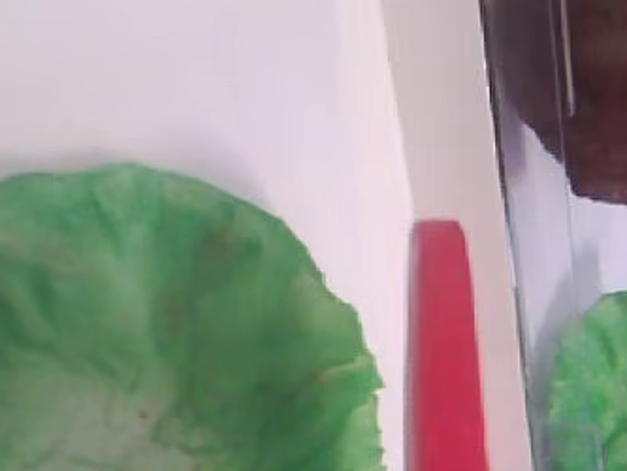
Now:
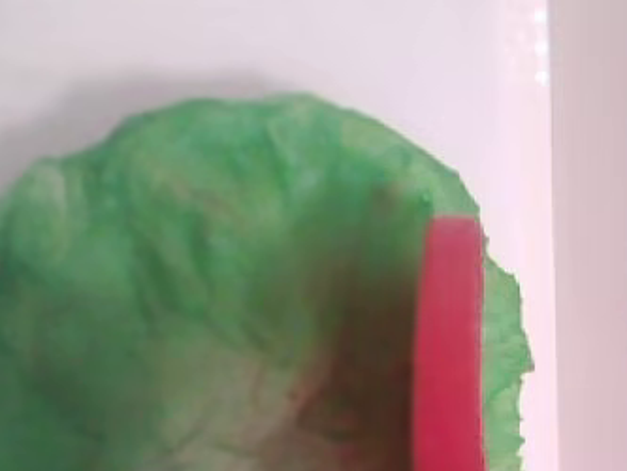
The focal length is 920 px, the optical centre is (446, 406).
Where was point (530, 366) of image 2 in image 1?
[379, 383]
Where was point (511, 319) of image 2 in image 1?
[354, 342]
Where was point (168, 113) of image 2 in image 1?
[5, 187]
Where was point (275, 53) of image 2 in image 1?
[122, 134]
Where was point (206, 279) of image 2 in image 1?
[51, 320]
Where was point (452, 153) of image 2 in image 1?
[306, 208]
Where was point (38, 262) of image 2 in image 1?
out of view
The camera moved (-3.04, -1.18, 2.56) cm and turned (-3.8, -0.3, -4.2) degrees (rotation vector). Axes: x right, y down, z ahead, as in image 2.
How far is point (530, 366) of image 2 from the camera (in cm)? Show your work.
Match in image 1: (379, 383)
Lens distortion: small
With the camera's turn undone = (379, 383) rotated by (3.8, 0.3, 4.2) degrees = (388, 317)
Disparity in x = 388 − 530 = -142 px
Pixels from centre = 388 − 446 = -58 px
Depth = (focal length × move right − pixels from centre × move ahead) ÷ disparity = (920 × (-3.04) − (-58) × 2.56) ÷ (-142) = (-2796.8 − (-148.48)) ÷ (-142) = -2648.32 ÷ (-142) = 18.7 cm
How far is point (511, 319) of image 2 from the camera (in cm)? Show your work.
Match in image 1: (354, 342)
Lens distortion: small
With the camera's turn undone = (354, 342) rotated by (3.8, 0.3, 4.2) degrees = (365, 274)
Disparity in x = 365 − 511 = -146 px
Pixels from centre = 365 − 446 = -81 px
Depth = (focal length × move right − pixels from centre × move ahead) ÷ disparity = (920 × (-3.04) − (-81) × 2.56) ÷ (-146) = (-2796.8 − (-207.36)) ÷ (-146) = -2589.44 ÷ (-146) = 17.7 cm
